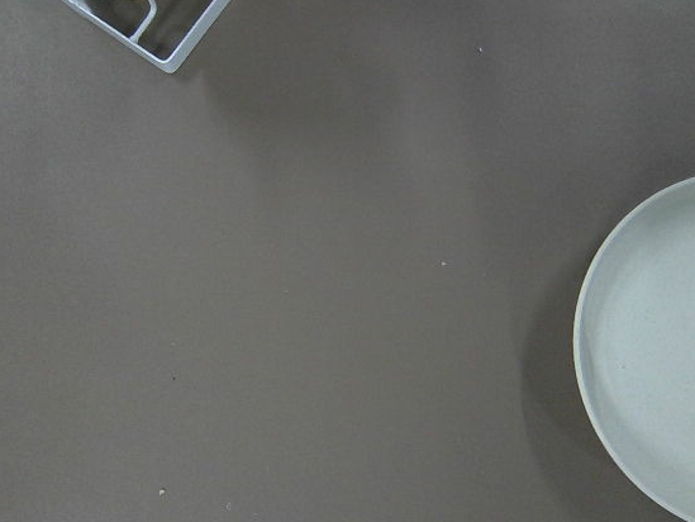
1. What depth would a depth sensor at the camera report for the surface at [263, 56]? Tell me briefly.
357 mm, roughly.
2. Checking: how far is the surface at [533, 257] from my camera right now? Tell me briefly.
Somewhere near 346 mm.
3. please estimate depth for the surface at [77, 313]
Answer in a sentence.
Its depth is about 336 mm.
